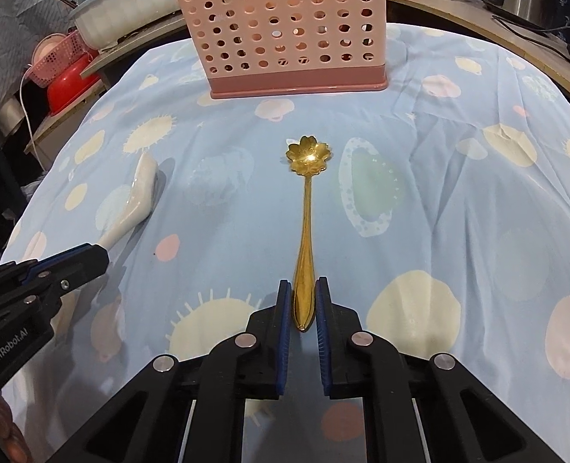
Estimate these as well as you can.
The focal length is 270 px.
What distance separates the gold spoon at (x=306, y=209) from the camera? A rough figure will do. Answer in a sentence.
From where the picture was taken, the gold spoon at (x=306, y=209) is about 16 cm away.
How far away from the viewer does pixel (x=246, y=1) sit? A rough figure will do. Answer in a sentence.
The z-distance from the camera to pixel (x=246, y=1) is 16 cm.
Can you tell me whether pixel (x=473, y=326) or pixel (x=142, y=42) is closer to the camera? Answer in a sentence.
In the depth comparison of pixel (x=473, y=326) and pixel (x=142, y=42), the closer one is pixel (x=473, y=326).
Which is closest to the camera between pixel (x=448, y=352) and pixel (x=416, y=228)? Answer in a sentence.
For pixel (x=448, y=352) versus pixel (x=416, y=228), closer to the camera is pixel (x=448, y=352).
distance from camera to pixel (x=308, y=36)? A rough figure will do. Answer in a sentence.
The distance from the camera to pixel (x=308, y=36) is 18 cm.
